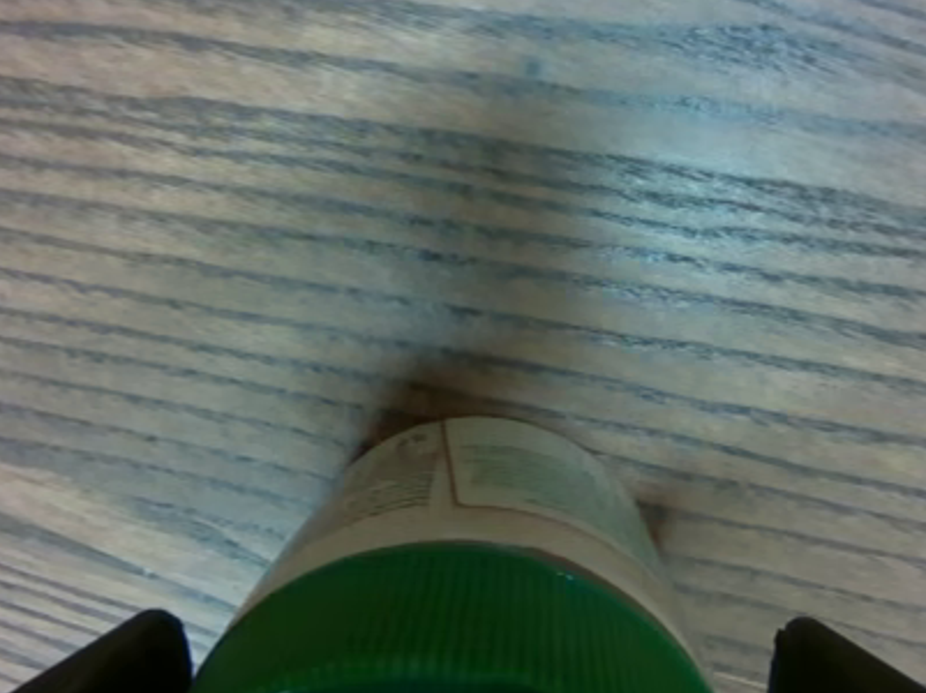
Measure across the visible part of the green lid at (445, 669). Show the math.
Actual size ≈ 5.0 cm
Endpoints: (202, 669), (696, 669)
Size in pixels = 696 - 202 = 494 px
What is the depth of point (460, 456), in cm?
11.7
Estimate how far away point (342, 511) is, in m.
0.10
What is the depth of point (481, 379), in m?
0.14
